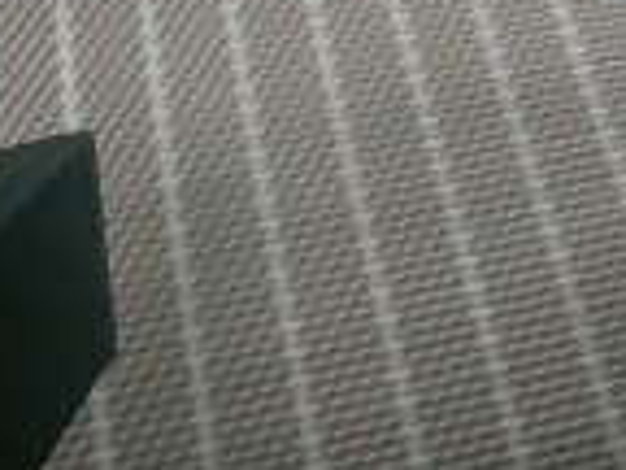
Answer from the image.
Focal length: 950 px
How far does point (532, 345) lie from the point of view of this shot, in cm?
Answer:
12.6 cm
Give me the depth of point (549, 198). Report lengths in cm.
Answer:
13.3 cm
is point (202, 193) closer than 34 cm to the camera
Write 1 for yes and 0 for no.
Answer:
1
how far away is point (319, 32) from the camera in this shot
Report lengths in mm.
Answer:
146 mm
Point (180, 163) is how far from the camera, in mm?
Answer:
140 mm
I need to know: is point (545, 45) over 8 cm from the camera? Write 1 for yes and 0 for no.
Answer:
1
